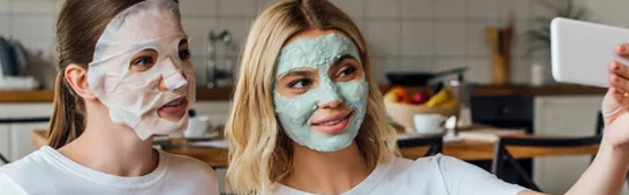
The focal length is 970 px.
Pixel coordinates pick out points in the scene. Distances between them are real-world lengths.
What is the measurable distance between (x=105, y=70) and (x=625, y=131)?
0.80 meters

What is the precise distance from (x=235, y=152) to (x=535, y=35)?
4.08 m

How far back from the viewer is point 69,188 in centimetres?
144

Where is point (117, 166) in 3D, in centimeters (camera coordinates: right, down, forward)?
(-31, 11, 151)

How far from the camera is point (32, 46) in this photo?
15.6ft

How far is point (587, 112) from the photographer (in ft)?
16.5

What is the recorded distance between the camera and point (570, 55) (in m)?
1.10

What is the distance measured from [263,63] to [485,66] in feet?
13.4

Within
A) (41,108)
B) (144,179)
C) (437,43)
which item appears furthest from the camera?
(437,43)

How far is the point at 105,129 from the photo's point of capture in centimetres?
154

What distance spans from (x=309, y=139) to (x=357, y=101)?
0.33 ft

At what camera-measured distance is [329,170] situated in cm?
161

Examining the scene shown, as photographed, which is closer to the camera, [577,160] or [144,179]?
[144,179]

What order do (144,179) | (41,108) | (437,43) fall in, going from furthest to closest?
(437,43), (41,108), (144,179)

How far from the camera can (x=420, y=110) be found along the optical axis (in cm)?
305

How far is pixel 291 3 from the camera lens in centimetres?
160

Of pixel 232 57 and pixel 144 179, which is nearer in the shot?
pixel 144 179

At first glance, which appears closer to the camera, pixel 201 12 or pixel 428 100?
pixel 428 100

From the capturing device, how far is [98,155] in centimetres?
151

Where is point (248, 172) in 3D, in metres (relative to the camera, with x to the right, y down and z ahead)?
(-0.11, 0.13, 1.61)

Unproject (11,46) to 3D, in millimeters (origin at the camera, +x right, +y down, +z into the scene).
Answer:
(-1414, -239, 4547)

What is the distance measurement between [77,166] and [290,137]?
36 centimetres

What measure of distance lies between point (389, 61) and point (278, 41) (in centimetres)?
379
